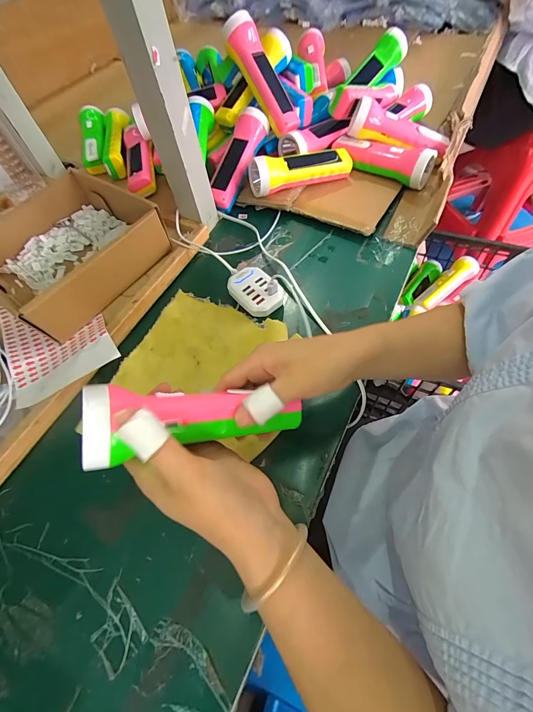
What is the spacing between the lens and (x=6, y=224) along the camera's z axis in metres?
0.456

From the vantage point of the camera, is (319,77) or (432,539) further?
(319,77)

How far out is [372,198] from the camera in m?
0.497

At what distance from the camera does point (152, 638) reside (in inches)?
10.36

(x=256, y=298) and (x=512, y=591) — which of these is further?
(x=256, y=298)

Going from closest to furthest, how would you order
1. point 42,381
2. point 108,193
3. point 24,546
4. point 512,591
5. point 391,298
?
point 512,591 < point 24,546 < point 42,381 < point 391,298 < point 108,193

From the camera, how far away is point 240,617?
0.895ft

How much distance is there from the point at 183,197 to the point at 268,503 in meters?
0.428

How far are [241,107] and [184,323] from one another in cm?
37.0

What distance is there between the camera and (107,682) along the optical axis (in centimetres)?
25.1

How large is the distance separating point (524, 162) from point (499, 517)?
50.22 inches

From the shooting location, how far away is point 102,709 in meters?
0.244

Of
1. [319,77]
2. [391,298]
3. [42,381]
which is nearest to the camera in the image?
[42,381]

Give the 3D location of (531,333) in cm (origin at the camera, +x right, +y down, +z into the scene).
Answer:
(20.1, -1.7, 24.3)

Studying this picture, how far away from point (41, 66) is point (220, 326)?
3.019 ft

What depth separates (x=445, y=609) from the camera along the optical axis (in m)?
0.198

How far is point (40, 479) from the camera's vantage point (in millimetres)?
332

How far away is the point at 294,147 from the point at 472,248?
510mm

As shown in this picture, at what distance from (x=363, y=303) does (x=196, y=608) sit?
368 millimetres

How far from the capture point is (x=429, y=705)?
0.202 meters

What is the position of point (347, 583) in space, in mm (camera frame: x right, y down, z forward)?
(91, 253, 358)

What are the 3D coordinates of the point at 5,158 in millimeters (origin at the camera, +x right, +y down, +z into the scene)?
(-405, -307, 498)

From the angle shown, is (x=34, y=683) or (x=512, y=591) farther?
(x=34, y=683)
